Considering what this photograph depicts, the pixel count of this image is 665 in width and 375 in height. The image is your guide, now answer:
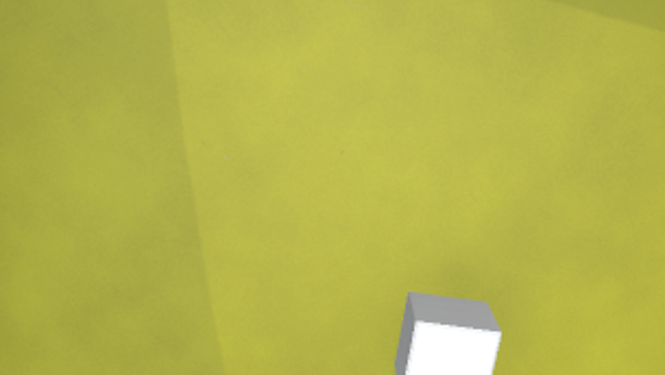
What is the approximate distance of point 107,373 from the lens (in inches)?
10.72

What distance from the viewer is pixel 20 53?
0.25 meters

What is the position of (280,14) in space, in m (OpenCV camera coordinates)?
(-0.015, -0.051, 0.245)

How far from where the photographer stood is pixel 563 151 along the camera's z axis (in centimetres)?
25.5

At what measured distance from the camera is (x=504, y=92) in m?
0.25

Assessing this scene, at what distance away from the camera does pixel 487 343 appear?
241 millimetres

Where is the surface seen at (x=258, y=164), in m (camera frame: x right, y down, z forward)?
(-0.023, -0.007, 0.255)

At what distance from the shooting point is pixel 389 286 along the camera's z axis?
265 mm

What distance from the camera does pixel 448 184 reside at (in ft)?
0.84

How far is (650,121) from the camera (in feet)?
0.83

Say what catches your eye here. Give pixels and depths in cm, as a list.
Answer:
- tray (365, 147): 25.4 cm
- block (445, 349): 24.2 cm
